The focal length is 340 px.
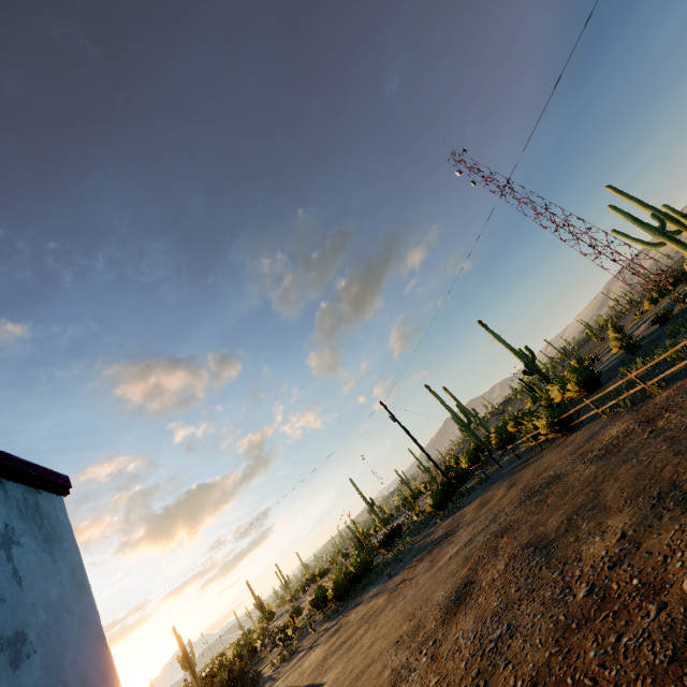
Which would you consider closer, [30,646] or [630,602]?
[30,646]

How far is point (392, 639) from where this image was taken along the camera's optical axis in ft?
28.0

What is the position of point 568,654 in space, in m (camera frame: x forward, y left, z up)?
(3.71, -2.43, -3.35)

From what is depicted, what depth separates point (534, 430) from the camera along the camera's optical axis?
61.4 ft

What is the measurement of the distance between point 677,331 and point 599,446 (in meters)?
11.7

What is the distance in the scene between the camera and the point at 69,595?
11.2 feet

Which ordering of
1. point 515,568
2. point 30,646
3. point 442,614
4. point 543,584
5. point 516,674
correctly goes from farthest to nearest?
point 442,614
point 515,568
point 543,584
point 516,674
point 30,646

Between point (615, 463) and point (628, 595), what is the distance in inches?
189

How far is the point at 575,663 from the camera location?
3.50 m

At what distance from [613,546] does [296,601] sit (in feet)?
258

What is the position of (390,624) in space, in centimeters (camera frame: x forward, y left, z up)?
(988, -134, -807)

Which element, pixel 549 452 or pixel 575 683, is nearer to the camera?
pixel 575 683

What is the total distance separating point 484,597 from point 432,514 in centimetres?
1959

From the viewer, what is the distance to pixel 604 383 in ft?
67.2

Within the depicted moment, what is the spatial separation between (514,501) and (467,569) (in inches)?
143

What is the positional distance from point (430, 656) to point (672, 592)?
459cm

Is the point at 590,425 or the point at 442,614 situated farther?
the point at 590,425

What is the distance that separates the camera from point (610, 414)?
12727mm

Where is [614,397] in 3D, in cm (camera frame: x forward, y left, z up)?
(1534, -1210, -242)

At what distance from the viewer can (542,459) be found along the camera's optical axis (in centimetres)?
1500

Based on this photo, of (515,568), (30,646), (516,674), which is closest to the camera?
(30,646)

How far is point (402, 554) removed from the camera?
20500 mm

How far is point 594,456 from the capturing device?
30.9 feet
